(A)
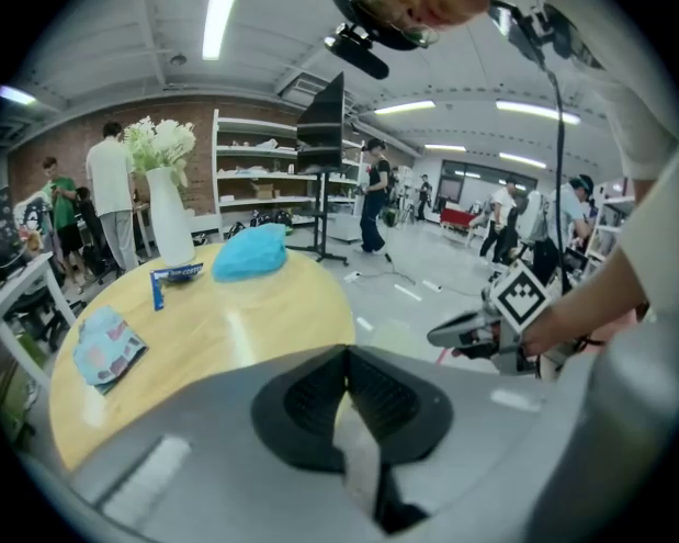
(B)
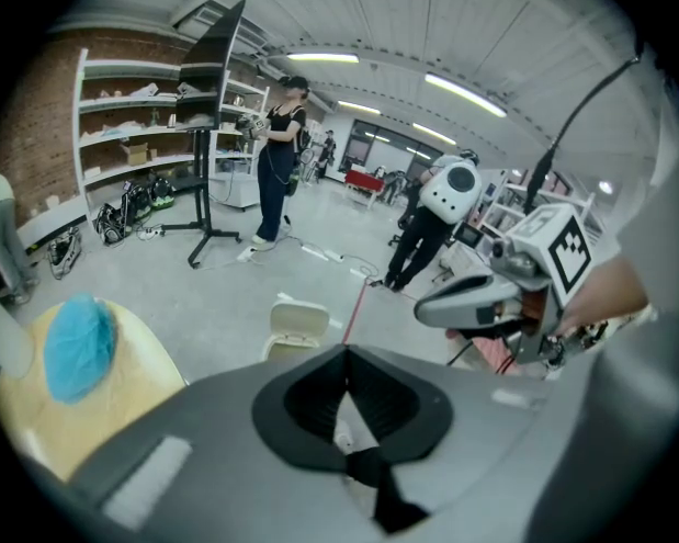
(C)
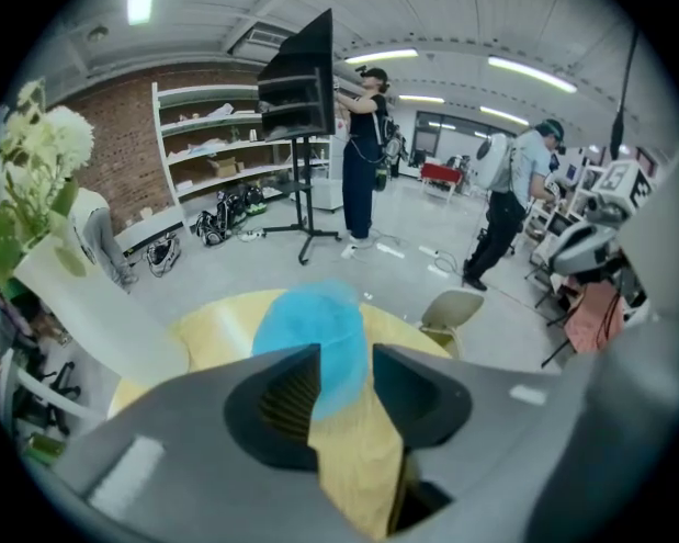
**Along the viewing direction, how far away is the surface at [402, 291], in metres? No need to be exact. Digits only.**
1.3

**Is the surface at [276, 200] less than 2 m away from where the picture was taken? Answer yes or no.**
no

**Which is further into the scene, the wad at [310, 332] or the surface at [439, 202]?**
surface at [439, 202]

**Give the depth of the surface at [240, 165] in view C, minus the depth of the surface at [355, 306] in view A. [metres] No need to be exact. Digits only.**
0.7

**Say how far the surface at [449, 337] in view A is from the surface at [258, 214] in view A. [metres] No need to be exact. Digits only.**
2.8

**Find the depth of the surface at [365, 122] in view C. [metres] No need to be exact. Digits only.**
1.1

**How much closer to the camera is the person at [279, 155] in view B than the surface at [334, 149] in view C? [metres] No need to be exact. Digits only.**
1.9

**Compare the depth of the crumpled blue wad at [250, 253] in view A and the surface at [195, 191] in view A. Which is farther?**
surface at [195, 191] in view A

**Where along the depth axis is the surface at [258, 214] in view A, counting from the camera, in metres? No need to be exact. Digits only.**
2.4

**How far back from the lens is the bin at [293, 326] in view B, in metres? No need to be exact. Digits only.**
0.5

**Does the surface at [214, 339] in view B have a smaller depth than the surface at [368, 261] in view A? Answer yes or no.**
yes

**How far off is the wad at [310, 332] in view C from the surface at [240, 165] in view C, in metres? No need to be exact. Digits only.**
2.9

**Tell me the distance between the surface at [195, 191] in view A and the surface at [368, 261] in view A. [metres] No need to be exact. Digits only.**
3.1

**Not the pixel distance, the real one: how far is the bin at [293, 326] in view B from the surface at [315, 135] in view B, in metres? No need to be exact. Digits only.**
6.2

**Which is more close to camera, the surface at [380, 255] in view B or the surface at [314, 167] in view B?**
surface at [380, 255] in view B

